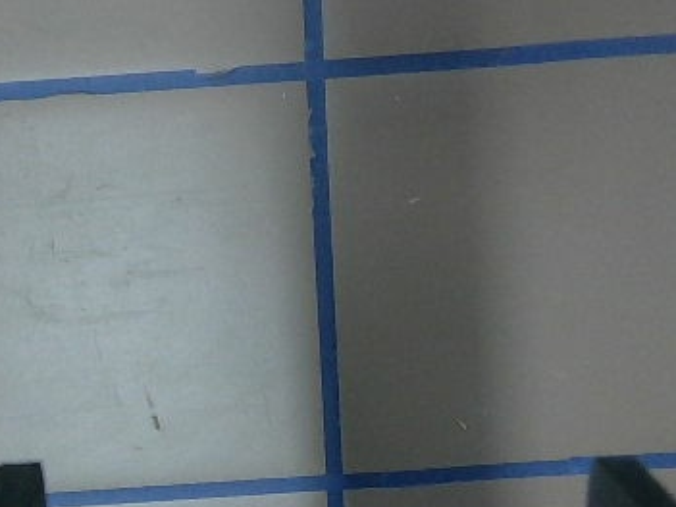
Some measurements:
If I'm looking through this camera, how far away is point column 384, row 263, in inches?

20.0

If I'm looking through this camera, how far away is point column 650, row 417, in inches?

21.3

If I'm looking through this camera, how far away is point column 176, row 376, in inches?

20.1

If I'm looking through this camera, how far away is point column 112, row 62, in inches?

18.6

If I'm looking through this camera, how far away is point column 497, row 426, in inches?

21.0

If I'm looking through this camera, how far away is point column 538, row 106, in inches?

19.6

